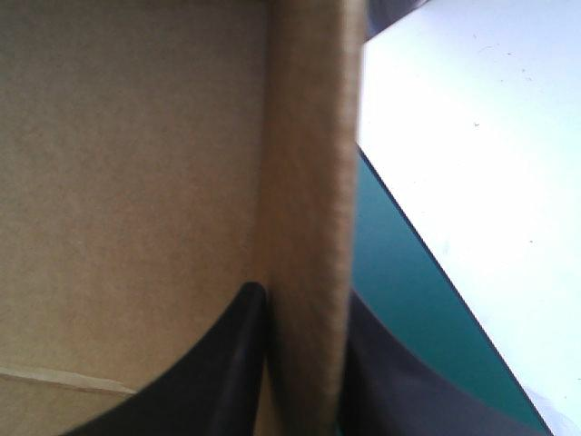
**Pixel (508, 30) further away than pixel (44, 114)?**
Yes

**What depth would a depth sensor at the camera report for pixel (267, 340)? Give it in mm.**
126 millimeters

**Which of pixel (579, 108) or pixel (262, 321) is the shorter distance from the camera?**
Pixel (262, 321)

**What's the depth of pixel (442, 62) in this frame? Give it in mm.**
317 millimeters

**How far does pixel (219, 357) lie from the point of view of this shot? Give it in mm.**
82 millimeters

